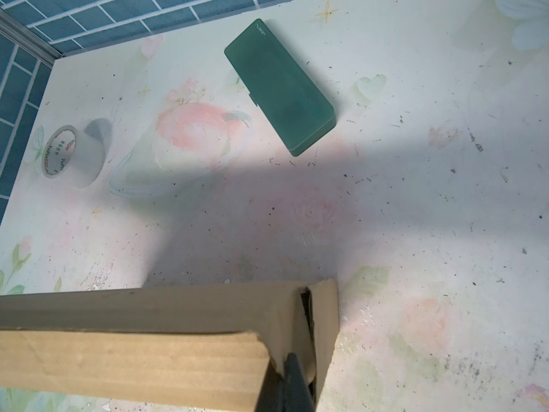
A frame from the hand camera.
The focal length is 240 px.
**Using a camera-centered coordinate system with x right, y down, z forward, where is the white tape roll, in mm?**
(-349, -90, 407)

